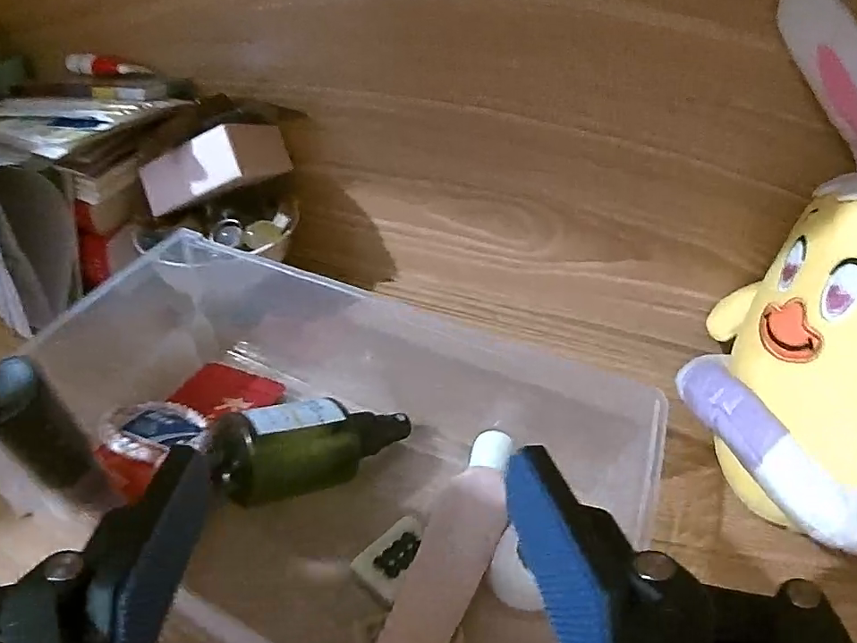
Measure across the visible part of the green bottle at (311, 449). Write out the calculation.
Actual size ≈ 3.9 cm
Endpoints: (304, 401), (318, 489)
Size in pixels = √((318 - 304)² + (489 - 401)²) = 89 px
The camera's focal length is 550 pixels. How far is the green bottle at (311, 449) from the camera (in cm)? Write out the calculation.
Distance = focal length × actual size / size in pixels = 550 × 3.9 / 89 = 24.1 cm
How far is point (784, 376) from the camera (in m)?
0.19
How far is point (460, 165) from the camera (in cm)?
32.7
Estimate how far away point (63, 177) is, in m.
0.30
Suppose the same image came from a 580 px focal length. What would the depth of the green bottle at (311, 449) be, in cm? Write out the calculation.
Distance = focal length × actual size / size in pixels = 580 × 3.9 / 89 = 25.4 cm
